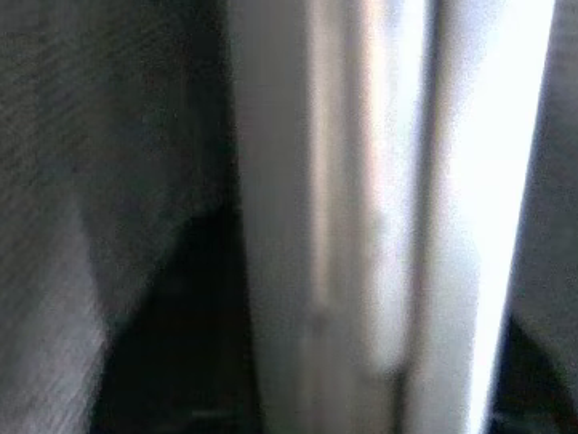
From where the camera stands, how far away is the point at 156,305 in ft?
0.219

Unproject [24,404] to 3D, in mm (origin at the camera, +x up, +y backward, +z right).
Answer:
(-23, -76, -32)

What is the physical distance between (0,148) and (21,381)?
29mm

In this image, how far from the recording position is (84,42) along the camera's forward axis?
0.069 m

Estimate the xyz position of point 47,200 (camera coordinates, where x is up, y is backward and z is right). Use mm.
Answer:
(2, -71, -28)

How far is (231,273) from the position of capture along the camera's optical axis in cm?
6.9

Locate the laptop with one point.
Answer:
(370,96)

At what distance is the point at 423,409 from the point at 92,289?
1.73 inches

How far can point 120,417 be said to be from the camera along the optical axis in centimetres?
5.7

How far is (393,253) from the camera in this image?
55mm

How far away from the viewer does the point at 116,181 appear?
7.9 cm

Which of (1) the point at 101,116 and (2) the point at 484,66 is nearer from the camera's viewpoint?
(2) the point at 484,66

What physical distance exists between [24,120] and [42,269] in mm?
18

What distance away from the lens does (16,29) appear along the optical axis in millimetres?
61

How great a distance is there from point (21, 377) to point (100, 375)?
0.066 ft

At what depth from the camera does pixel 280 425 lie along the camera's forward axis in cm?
6.2
